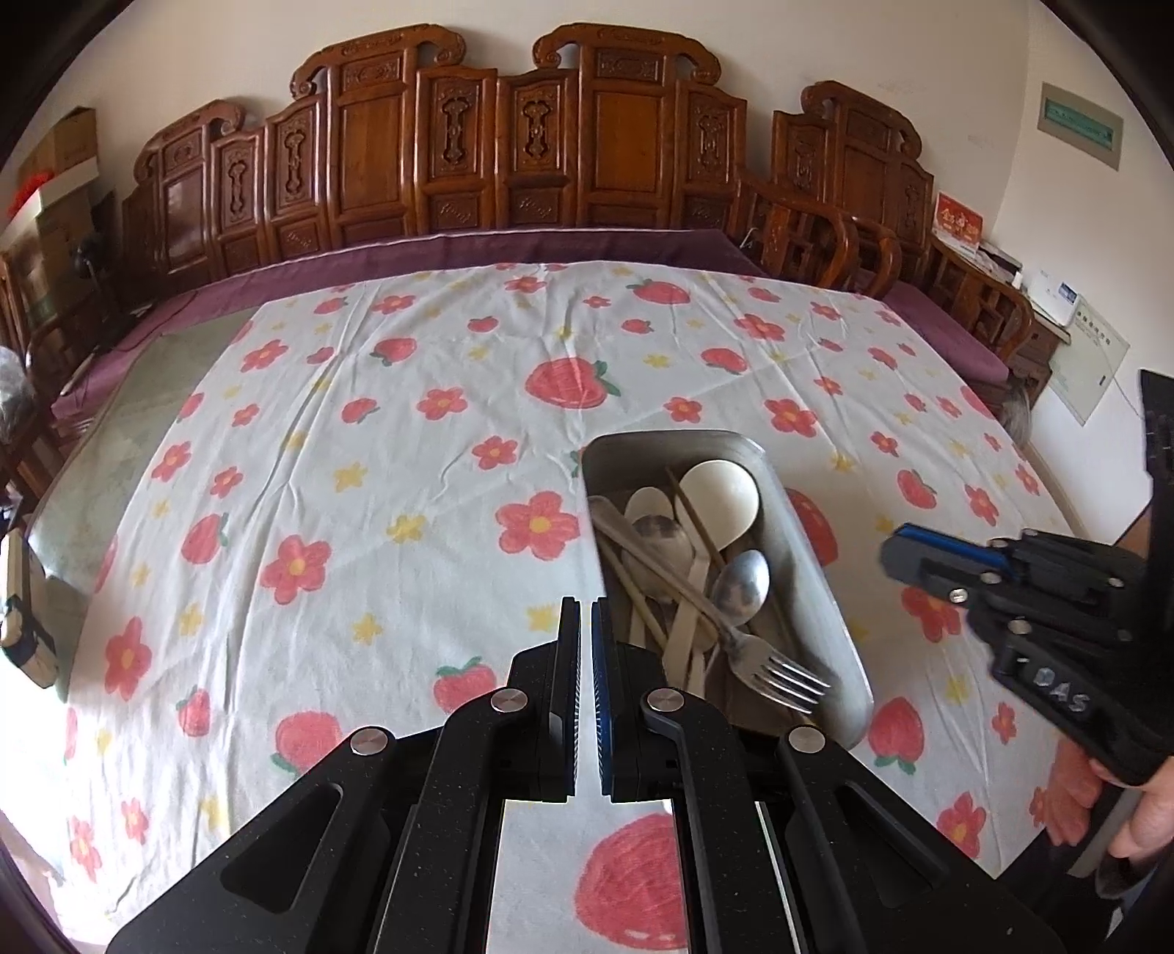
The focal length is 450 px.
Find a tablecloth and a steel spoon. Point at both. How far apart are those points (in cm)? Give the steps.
Tablecloth: at (382, 456), depth ≈ 32.6 cm
Steel spoon: at (742, 580), depth ≈ 23.2 cm
Offset in the image plane ≈ 25.5 cm
Depth offset = 32.6 - 23.2 = 9.4 cm
Straight-line distance = sqrt(offset in the image plane^2 + depth offset^2) = sqrt(25.5^2 + 9.4^2) = 27.2 cm
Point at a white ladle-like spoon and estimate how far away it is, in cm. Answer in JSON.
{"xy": [723, 496], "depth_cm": 28.7}
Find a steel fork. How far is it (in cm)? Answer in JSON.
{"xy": [778, 668], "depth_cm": 21.1}
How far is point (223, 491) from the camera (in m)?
0.292
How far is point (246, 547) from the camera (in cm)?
26.2
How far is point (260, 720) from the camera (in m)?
0.188
